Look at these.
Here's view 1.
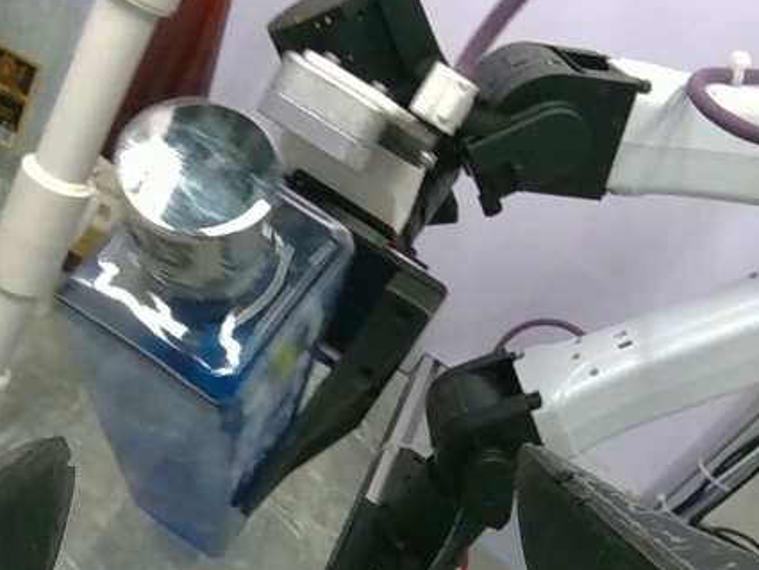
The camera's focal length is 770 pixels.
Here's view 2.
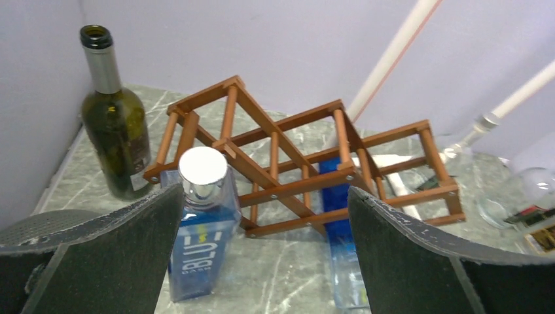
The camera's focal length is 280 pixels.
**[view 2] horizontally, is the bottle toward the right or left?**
left

